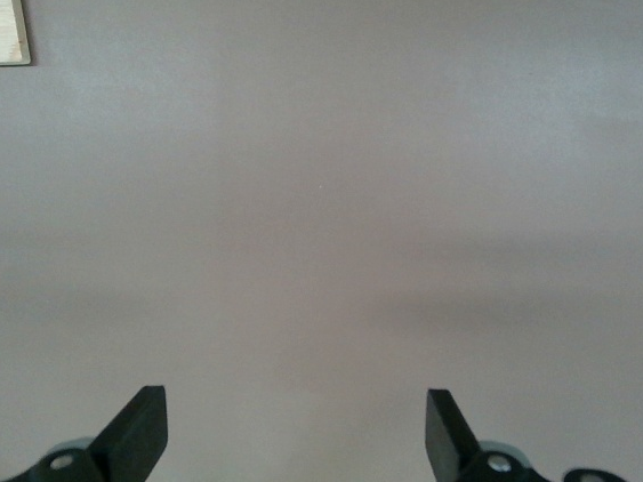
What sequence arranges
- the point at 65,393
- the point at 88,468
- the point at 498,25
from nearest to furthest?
1. the point at 88,468
2. the point at 498,25
3. the point at 65,393

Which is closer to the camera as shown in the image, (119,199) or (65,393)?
(119,199)

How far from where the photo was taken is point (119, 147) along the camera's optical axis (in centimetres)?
55.0

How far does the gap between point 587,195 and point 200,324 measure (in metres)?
0.548

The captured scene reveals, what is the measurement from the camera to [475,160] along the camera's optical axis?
56.4 centimetres

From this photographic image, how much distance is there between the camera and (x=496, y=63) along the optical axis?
1.766ft

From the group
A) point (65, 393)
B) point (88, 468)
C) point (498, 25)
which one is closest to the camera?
point (88, 468)

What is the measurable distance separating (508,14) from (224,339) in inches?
21.79

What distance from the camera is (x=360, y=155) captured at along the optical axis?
22.02 inches

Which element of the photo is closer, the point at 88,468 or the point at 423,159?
the point at 88,468

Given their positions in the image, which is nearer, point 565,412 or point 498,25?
point 498,25

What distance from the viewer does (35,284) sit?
586 millimetres

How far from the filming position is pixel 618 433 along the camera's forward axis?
2.155ft

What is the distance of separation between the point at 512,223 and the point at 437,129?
161mm

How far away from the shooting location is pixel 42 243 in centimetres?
57.4

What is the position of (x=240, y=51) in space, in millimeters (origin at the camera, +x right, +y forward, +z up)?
(-97, 529, 227)

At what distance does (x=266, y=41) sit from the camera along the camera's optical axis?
52.8cm

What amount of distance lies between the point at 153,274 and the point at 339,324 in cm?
25.7

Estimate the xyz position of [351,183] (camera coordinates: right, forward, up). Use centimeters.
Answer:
(3.8, 56.7, 7.4)

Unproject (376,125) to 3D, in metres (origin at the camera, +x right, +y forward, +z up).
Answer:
(0.069, 0.552, 0.145)

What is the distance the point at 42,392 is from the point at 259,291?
338 mm

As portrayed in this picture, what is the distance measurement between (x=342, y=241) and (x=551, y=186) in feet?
0.935

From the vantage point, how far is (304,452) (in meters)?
0.651
